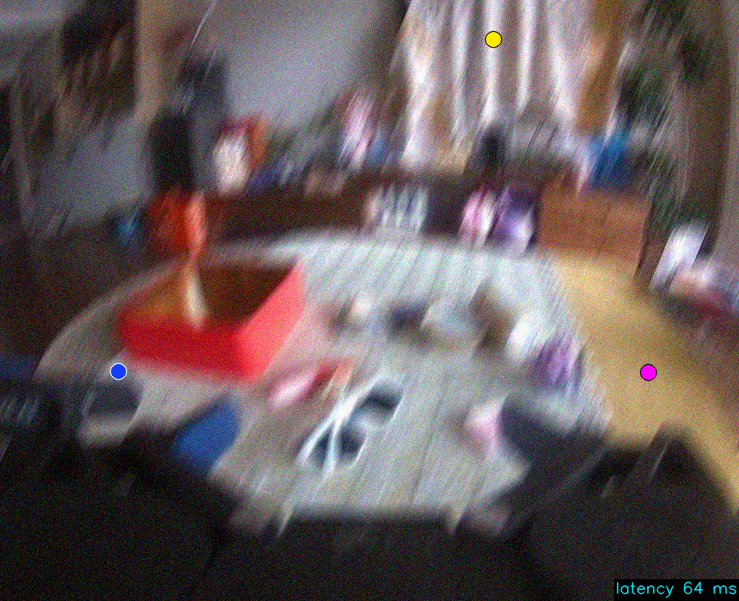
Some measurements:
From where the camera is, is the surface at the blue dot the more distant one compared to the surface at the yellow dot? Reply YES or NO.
NO.
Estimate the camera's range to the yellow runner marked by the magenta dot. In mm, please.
380
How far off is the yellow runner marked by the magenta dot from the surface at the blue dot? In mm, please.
623
